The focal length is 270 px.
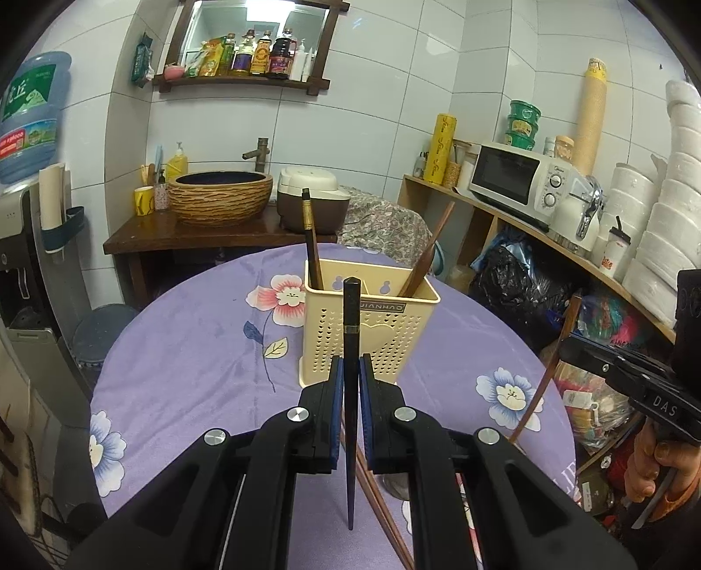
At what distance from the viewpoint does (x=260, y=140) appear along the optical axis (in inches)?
35.96

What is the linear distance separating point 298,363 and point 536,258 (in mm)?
828

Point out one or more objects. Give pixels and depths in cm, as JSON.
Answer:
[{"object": "lilac tablecloth", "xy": [197, 351], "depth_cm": 33.6}, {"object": "cream plastic holder", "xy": [370, 325], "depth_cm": 27.9}]

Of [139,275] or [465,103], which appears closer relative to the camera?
[139,275]

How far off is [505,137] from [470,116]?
0.29 m

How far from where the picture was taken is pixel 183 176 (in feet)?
2.59

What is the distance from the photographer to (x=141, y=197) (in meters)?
0.75

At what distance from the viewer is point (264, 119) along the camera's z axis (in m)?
0.94

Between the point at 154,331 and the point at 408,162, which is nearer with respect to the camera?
the point at 154,331

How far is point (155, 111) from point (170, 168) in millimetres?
304

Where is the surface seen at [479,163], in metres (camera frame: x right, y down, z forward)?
(0.554, -0.561, 0.965)

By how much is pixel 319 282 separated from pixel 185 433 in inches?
9.36

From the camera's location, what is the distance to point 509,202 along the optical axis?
2.808 ft

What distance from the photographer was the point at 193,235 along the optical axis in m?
0.69

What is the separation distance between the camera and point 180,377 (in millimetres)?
290

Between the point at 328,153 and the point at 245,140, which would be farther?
the point at 328,153

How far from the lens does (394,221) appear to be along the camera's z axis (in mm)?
906

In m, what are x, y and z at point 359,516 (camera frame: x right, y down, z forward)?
(0.008, 0.219, 0.199)
